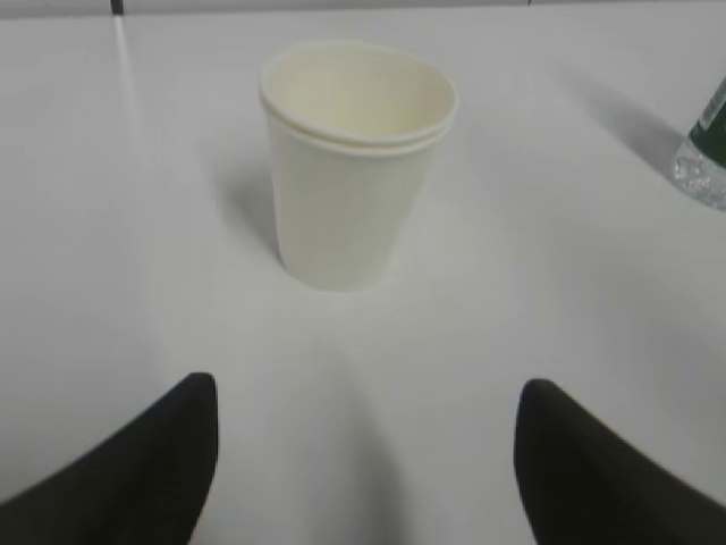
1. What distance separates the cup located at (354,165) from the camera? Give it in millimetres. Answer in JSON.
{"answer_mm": 180}
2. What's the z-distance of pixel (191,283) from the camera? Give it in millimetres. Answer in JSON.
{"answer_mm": 231}
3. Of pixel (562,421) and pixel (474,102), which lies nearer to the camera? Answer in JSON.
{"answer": "pixel (562,421)"}
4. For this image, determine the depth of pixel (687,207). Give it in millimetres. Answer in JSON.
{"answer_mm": 329}
